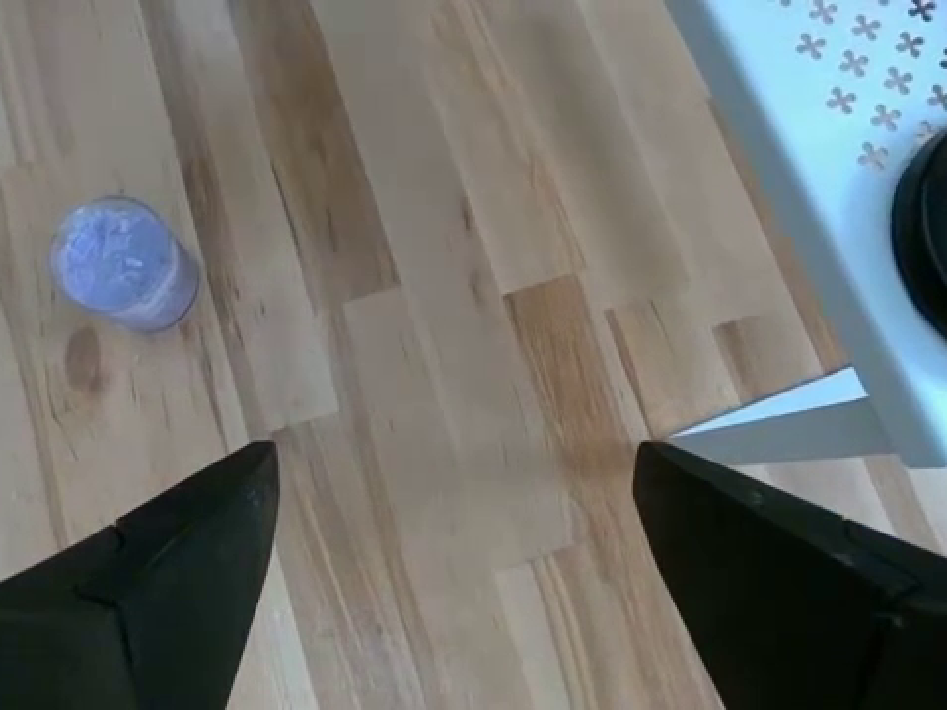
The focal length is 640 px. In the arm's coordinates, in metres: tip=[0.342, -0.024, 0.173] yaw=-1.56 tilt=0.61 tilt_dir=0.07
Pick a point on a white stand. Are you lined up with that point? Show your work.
White stand: at (815, 423)
Going straight down, the gripper lands at: (451, 497)
Gap right in the picture ≈ 0.102 m
Gap up in the picture ≈ 0.018 m
Picture right, in the arm's axes = (cos(yaw), sin(yaw)) = (cos(-1.56), sin(-1.56)) = (0.011, -1.000)
Picture up, in the arm's axes = (-sin(yaw), cos(yaw)) = (1.000, 0.011)
Move = gap right · picture right + gap up · picture up = 0.102 · (0.011, -1.000) + 0.018 · (1.000, 0.011) = (0.019, -0.102) m
Target = tip + move = (0.342, -0.024) + (0.019, -0.102) = (0.361, -0.126) m
Distance to move = √(0.019² + (-0.102)²) = 0.104 m
Lined up (within 0.02 m)? 0.104 ≥ 0.02, so no
